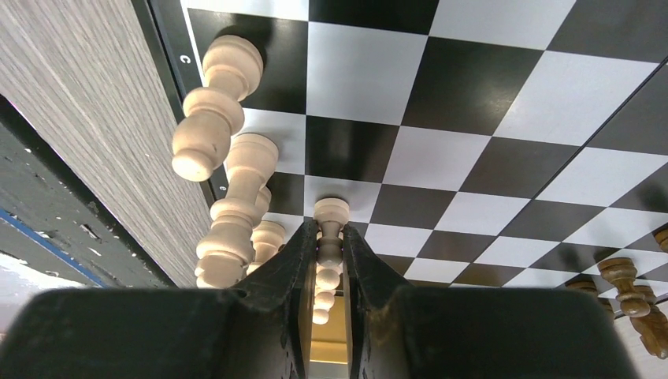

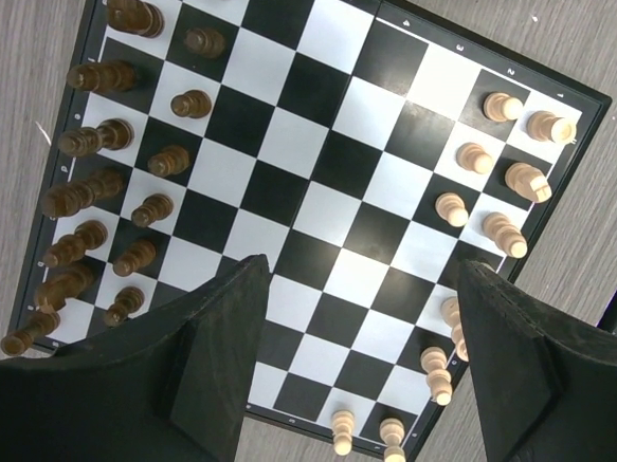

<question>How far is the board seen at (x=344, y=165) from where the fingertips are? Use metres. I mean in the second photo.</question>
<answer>about 0.123 m</answer>
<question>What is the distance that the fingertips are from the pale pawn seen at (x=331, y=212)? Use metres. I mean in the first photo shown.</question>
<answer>about 0.008 m</answer>
